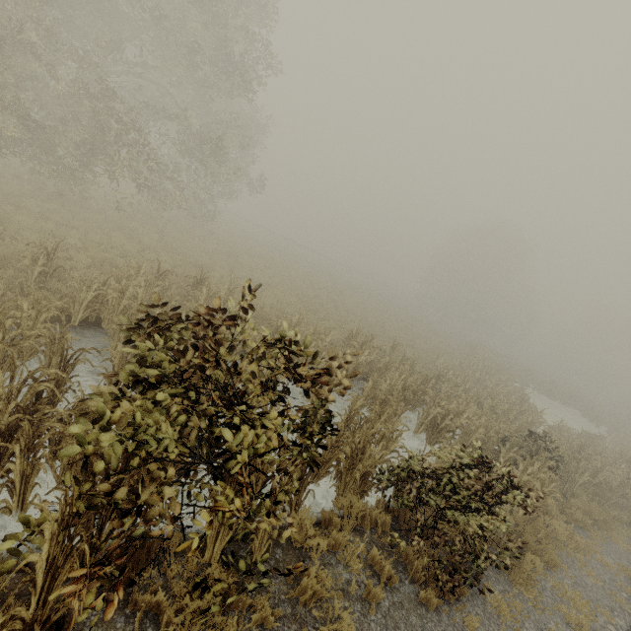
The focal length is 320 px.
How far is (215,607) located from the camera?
3.38 metres

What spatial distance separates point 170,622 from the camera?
3.58m

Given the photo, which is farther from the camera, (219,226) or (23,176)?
(219,226)

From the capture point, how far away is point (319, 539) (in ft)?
17.0

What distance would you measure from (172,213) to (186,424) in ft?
89.9

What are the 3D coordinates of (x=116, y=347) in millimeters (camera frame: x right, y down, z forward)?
(-4828, 779, 7668)

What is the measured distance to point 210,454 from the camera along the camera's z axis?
3.87 metres

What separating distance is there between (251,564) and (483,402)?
14077 mm

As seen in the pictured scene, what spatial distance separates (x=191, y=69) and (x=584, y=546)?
25.0 meters

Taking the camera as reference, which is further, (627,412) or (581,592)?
(627,412)

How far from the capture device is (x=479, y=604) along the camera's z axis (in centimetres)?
591

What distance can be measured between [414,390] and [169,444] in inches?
375

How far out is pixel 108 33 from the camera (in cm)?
1420

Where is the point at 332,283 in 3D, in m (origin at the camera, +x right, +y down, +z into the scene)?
(1.85, -3.43, 33.75)

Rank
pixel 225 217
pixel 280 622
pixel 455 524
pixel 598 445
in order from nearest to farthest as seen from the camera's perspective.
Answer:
pixel 280 622
pixel 455 524
pixel 598 445
pixel 225 217

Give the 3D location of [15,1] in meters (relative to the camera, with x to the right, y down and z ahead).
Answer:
(-10.33, -10.80, 10.85)

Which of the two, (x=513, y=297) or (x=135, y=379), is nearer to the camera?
(x=135, y=379)

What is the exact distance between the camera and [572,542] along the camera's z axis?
932cm

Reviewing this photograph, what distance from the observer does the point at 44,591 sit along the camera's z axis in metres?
3.04

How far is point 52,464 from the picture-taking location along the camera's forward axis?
4.45m

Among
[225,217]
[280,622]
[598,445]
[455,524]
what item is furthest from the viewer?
[225,217]
